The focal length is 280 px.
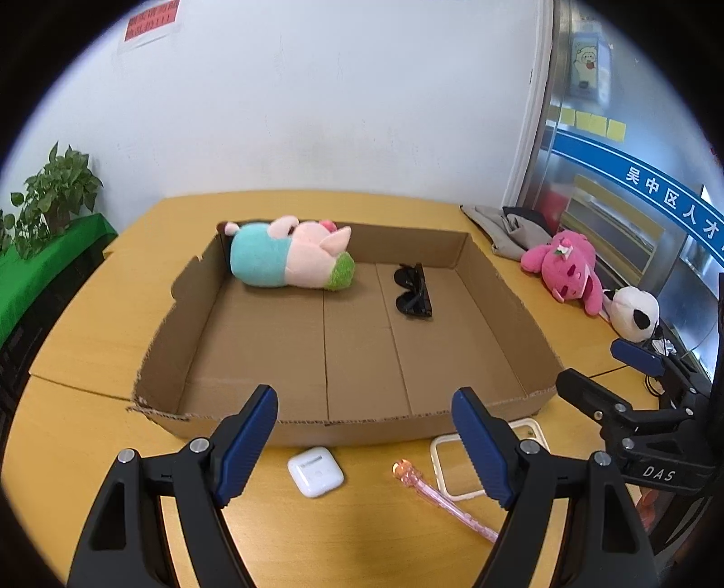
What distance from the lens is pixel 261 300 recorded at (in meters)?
0.405

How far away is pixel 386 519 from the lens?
8.07 inches

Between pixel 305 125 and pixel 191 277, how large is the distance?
687mm

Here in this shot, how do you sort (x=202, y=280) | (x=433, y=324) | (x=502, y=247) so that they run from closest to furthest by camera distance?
(x=202, y=280) < (x=433, y=324) < (x=502, y=247)

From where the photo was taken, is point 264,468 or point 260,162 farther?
point 260,162

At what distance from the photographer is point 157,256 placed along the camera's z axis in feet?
1.578

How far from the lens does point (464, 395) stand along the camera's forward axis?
0.334 feet

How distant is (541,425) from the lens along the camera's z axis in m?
0.294

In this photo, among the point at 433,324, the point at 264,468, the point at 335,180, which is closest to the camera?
the point at 264,468

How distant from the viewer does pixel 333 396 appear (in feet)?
0.988

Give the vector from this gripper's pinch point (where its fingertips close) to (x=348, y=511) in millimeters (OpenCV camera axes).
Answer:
(-14, 149, 78)

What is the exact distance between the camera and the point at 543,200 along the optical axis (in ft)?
2.991

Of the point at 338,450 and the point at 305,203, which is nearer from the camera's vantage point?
the point at 338,450

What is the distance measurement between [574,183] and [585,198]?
7.8cm

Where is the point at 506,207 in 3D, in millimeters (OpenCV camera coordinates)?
(525, -381, 873)

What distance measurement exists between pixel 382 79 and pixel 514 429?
953 millimetres

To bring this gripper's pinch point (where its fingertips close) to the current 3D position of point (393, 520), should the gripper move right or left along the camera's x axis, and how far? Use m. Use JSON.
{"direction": "right", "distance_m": 0.028}

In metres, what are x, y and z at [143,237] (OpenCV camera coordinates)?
(-0.579, -0.196, 0.545)

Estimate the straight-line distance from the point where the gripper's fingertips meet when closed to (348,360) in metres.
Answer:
0.215

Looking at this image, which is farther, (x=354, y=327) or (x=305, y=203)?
(x=305, y=203)

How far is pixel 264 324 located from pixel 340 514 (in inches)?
10.22

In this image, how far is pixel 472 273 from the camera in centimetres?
48.5

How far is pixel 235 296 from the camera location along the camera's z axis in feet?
1.325

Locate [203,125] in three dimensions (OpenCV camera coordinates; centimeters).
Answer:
(-52.5, -61.0, 65.0)

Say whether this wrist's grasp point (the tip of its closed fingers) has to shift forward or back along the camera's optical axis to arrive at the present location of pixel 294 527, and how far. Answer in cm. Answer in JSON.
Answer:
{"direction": "forward", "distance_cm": 5.8}

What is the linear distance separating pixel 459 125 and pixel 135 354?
3.511ft

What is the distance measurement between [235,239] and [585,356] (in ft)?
2.112
